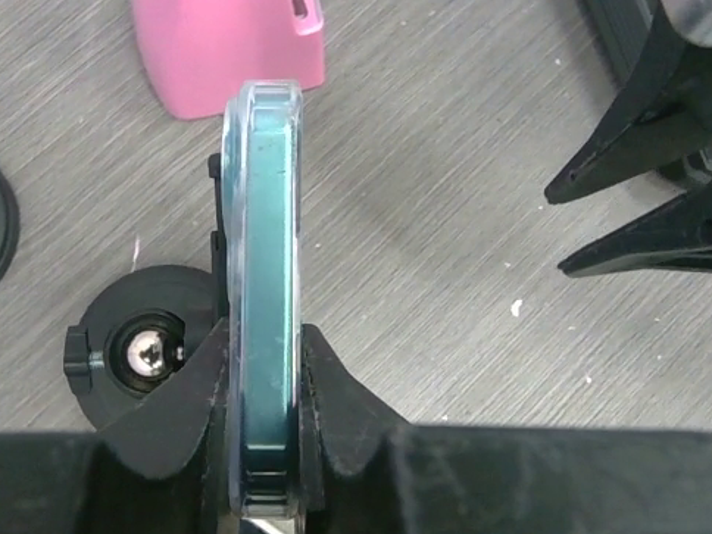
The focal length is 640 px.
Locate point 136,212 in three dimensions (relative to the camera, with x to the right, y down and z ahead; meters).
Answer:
(-0.139, -0.034, 0.387)

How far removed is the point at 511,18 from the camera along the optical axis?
44.9 cm

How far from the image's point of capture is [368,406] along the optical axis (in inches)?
3.65

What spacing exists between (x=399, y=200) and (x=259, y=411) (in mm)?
328

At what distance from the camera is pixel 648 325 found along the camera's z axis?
43.4cm

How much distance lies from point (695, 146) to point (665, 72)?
0.183ft

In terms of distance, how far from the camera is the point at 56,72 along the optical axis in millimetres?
390

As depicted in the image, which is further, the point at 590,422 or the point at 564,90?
the point at 564,90

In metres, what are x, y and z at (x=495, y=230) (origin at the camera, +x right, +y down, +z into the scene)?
(0.088, -0.024, 0.426)

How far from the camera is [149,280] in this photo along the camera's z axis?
36.7 centimetres

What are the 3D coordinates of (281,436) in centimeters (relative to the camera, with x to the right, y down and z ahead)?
(-1.2, 2.6, 9.9)

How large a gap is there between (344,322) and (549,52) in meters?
0.234

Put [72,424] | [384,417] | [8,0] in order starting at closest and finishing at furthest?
[384,417] < [72,424] < [8,0]

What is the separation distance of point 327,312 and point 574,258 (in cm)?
17.5

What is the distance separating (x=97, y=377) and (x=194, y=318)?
6.4cm

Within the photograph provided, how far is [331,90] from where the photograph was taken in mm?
420

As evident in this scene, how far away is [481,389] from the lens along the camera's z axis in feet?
1.345

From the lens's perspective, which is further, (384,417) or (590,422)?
(590,422)

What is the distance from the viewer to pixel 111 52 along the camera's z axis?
1.305 ft

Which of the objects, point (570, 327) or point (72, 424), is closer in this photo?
point (72, 424)

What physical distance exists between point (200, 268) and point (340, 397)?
1.018 feet

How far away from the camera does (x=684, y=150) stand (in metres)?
0.248

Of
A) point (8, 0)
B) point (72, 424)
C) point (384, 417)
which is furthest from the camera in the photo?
point (8, 0)
